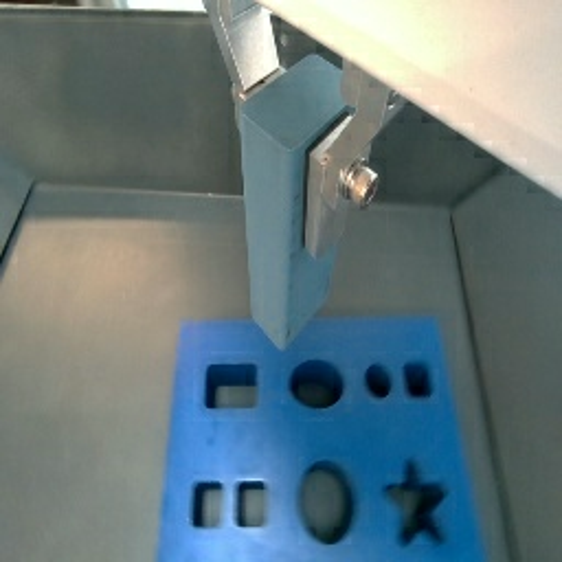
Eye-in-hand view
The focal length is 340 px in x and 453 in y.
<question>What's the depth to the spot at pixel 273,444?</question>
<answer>Roughly 10.4 in.</answer>
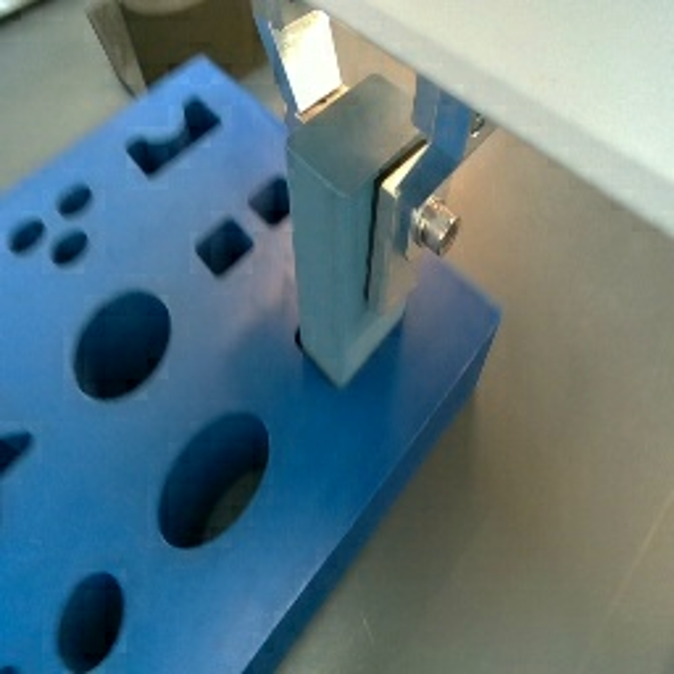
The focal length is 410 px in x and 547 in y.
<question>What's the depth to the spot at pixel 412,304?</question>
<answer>Roughly 7.0 in.</answer>
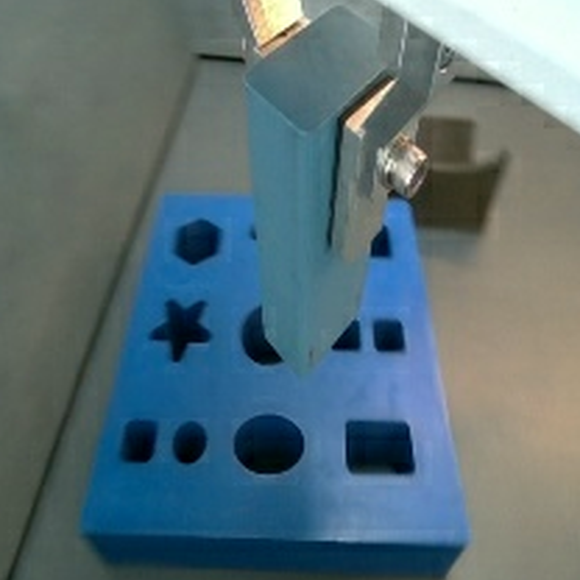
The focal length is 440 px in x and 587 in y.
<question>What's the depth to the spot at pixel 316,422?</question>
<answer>Roughly 11.3 in.</answer>
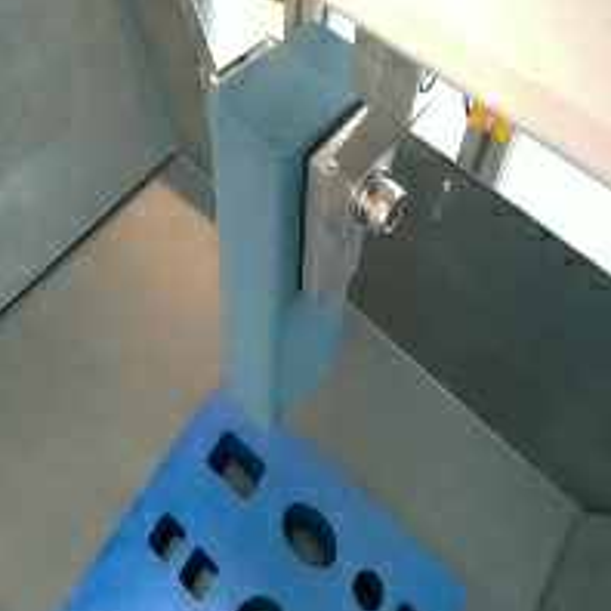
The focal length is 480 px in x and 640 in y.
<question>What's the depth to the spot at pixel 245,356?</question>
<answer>Roughly 6.6 in.</answer>
